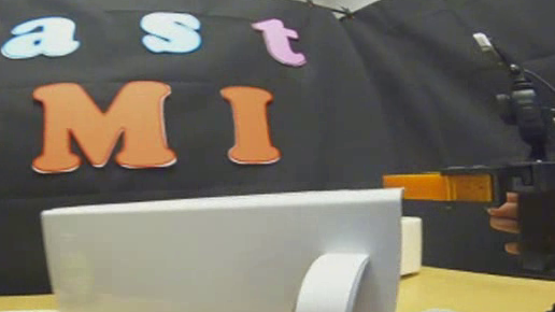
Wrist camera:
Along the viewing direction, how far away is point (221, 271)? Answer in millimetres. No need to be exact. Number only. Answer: 194
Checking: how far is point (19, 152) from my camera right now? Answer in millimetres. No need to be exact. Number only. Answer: 712
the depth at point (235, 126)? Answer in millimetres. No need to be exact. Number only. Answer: 1006
